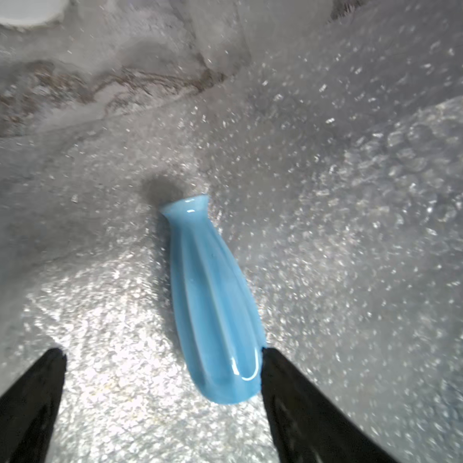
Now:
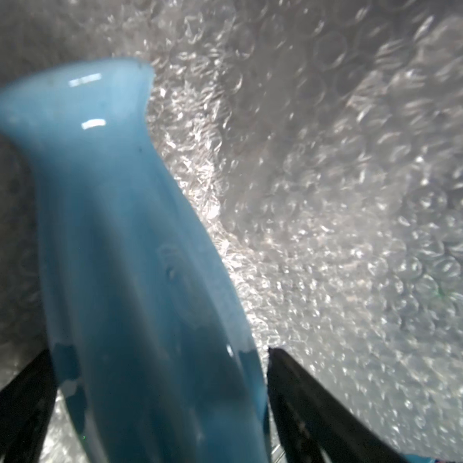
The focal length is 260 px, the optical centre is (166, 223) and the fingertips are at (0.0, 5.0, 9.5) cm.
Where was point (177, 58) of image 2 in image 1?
[220, 187]
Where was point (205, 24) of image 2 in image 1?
[231, 175]
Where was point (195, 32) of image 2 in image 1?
[227, 178]
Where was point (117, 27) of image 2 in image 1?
[196, 179]
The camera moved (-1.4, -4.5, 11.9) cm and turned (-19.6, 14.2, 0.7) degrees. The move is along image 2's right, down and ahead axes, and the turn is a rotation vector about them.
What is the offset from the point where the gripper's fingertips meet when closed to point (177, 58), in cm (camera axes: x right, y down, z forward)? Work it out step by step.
In image 1: (220, 187)
Lens distortion: small, but non-square pixels can throw off triangulation
Depth by eye ≈ 9.0 cm
Right of the camera ≈ 0.4 cm
Down from the camera ≈ -5.3 cm
Offset = (right, down, depth) − fingertips = (0.4, -5.3, 9.0) − (0.0, 5.0, 9.5) = (0.4, -10.3, -0.5) cm
Is that point where the fingertips would close? no
